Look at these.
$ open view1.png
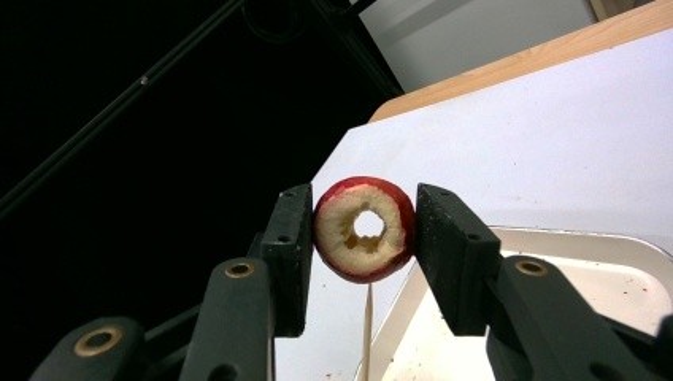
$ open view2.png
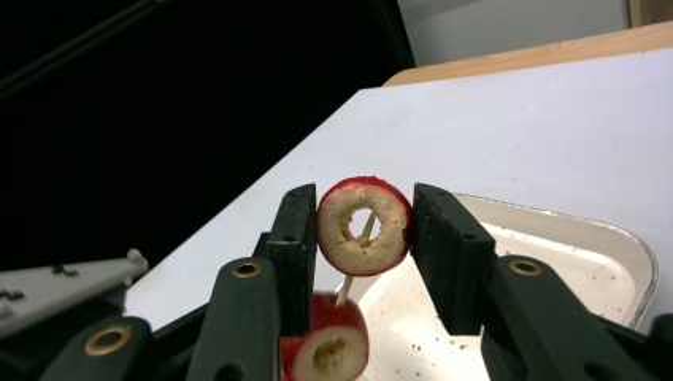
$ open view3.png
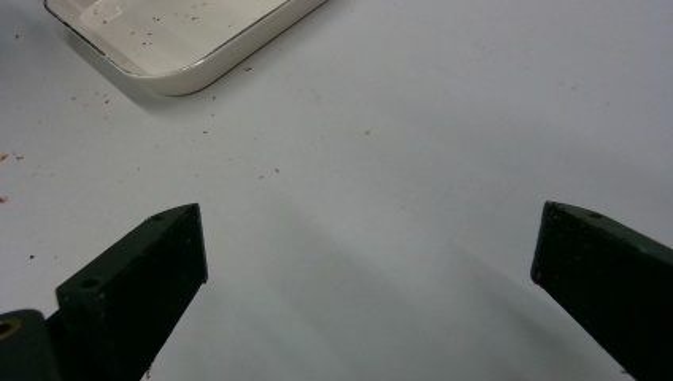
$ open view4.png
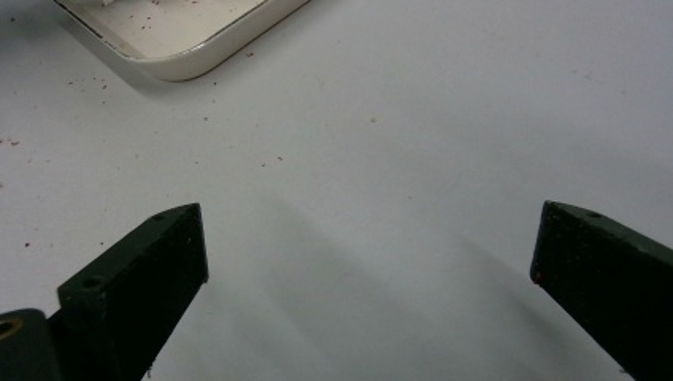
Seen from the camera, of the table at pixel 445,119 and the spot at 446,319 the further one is the table at pixel 445,119.
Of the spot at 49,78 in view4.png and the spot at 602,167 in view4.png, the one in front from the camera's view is the spot at 602,167 in view4.png.
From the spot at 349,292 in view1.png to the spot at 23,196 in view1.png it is 99.9 cm.
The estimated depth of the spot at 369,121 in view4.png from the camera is 15.0 cm.
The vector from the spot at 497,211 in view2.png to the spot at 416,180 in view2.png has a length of 10.8 cm.
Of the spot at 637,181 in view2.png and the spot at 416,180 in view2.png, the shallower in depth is the spot at 637,181 in view2.png.
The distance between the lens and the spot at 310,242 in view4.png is 12.4 cm.
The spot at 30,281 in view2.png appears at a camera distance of 13.9 cm.
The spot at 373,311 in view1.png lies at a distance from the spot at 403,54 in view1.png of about 166.0 cm.
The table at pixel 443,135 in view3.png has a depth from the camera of 15.0 cm.
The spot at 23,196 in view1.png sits 88.6 cm from the camera.
